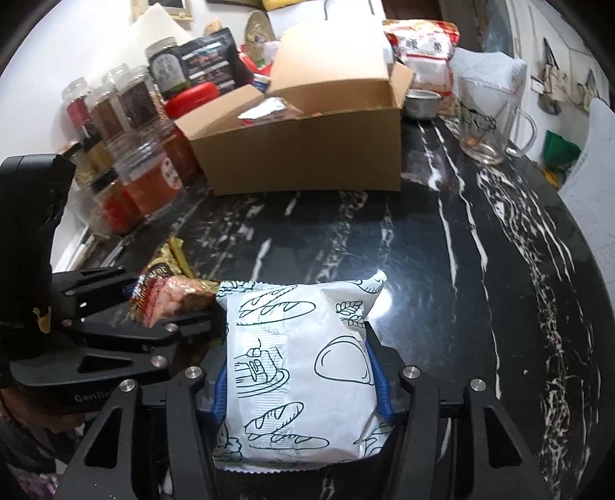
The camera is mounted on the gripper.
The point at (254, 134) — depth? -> 204 mm
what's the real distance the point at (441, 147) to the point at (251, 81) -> 388 mm
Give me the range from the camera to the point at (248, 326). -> 86 mm
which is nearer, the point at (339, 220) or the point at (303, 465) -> the point at (303, 465)
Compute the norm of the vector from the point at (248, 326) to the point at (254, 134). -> 192 mm
